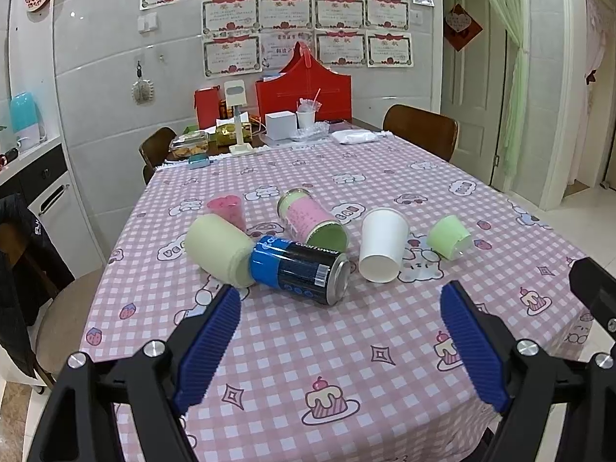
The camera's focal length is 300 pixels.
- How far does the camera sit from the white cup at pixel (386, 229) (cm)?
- It's 40.2 centimeters away.
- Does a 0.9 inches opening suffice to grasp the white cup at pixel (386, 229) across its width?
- No
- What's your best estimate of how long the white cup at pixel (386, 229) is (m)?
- I'd say 0.107 meters.
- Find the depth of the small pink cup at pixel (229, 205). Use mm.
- Its depth is about 453 millimeters.
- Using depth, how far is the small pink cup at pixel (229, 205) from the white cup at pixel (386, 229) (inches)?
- About 9.6 inches, straight-line.
